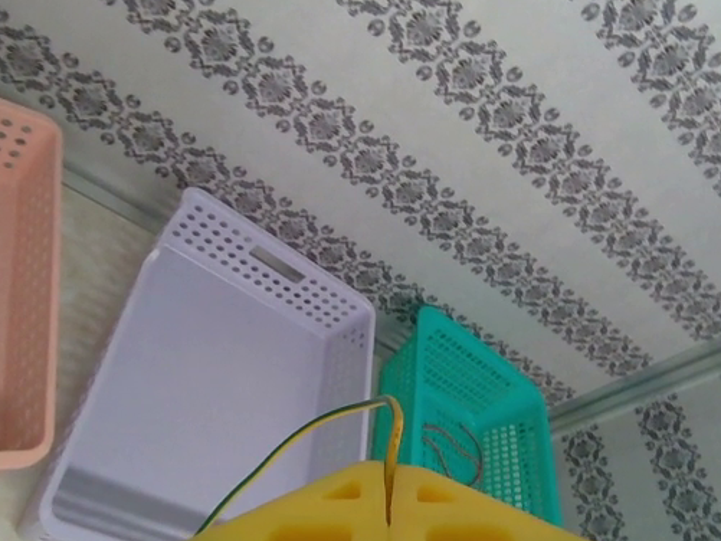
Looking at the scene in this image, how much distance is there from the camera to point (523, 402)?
801mm

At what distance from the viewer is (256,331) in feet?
2.089

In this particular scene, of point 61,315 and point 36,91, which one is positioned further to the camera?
point 36,91

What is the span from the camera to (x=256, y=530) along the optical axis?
0.228ft

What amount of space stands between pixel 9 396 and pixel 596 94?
556 millimetres

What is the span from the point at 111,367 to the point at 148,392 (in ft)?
0.128

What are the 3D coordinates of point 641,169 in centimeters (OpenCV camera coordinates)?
(29.5, -10.7, 58.3)

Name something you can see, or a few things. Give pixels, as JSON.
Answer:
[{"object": "yellow-green cable", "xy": [307, 428]}]

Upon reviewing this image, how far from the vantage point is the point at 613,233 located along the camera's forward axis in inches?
25.59

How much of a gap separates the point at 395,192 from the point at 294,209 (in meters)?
0.115

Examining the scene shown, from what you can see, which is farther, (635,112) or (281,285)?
(281,285)

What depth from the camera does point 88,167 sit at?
0.594m

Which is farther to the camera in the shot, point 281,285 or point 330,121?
point 281,285

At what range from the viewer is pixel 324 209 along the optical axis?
2.098ft

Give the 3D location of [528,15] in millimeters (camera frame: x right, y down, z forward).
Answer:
(142, -215, 475)

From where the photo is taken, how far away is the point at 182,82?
0.534 m

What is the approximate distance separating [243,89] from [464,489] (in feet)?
1.685

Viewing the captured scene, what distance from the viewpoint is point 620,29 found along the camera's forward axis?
0.480 metres
